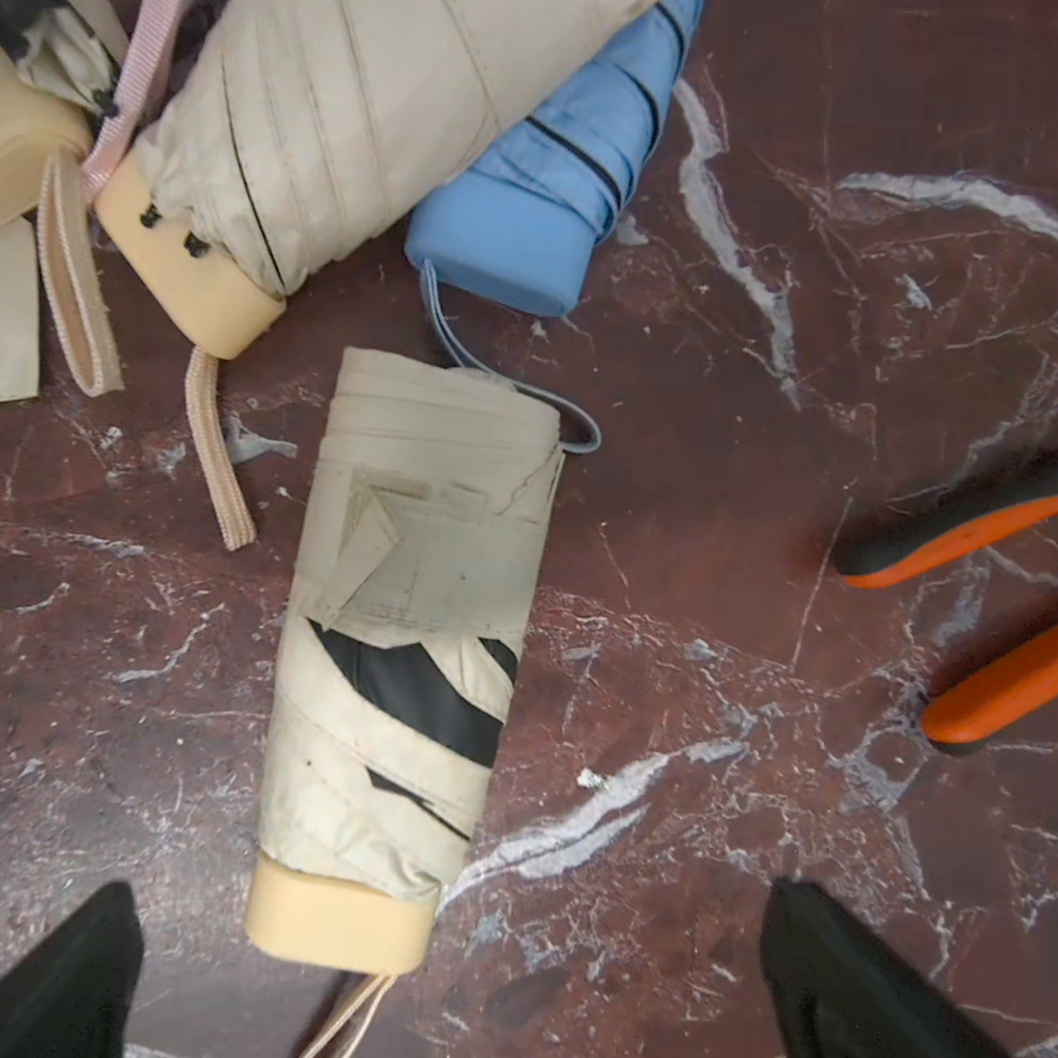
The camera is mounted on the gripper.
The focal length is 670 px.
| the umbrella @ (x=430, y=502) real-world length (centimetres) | 15.7 |
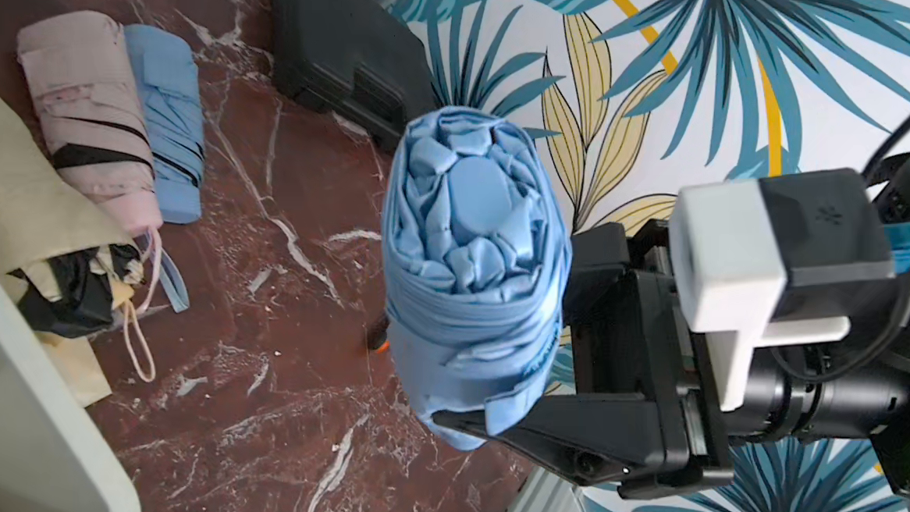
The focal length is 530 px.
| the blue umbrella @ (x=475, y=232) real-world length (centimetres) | 8.0 |
